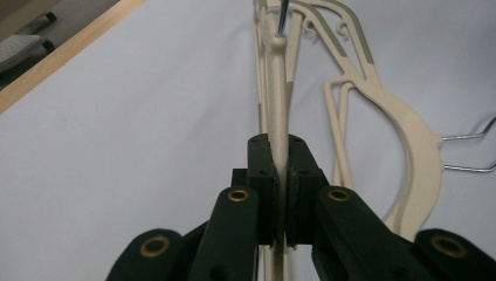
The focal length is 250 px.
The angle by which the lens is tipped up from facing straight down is 32 deg.
